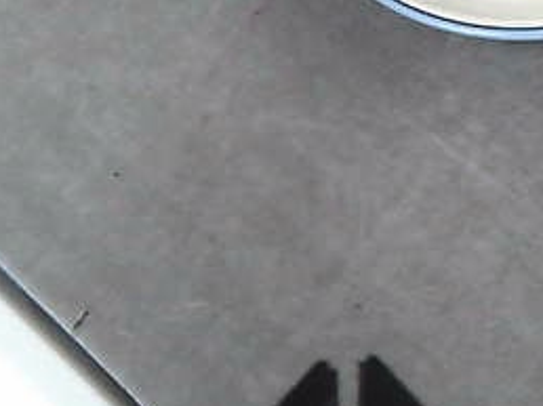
estimated depth of pixel x=365, y=76: 358 millimeters.
depth at pixel x=375, y=205: 344 millimeters.
estimated depth of pixel x=139, y=43: 400 millimeters.
camera depth of pixel x=34, y=329: 390 millimeters.
pixel x=72, y=219 depth (from camera): 394 millimeters.
pixel x=219, y=70 distance from viewpoint: 382 millimeters.
